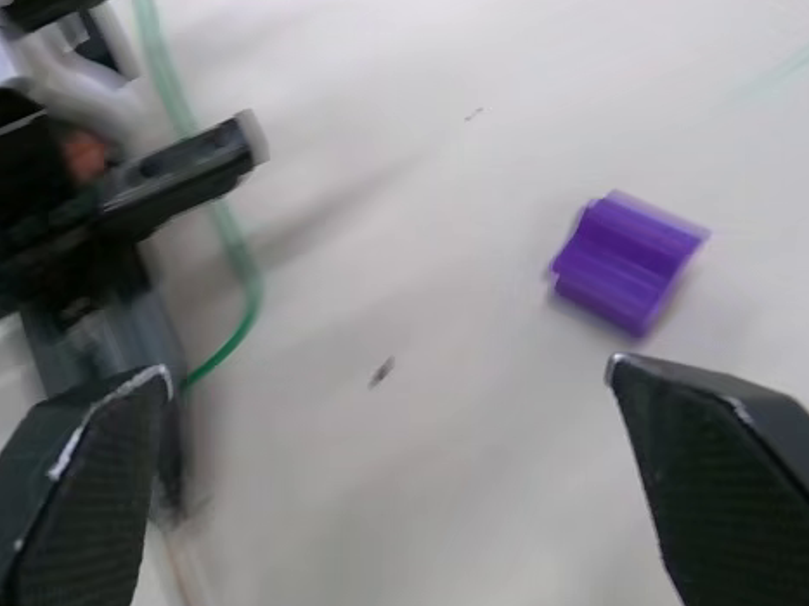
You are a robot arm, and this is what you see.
How wide is the purple block where the fingers would close on it? Give it in cm.
2.9
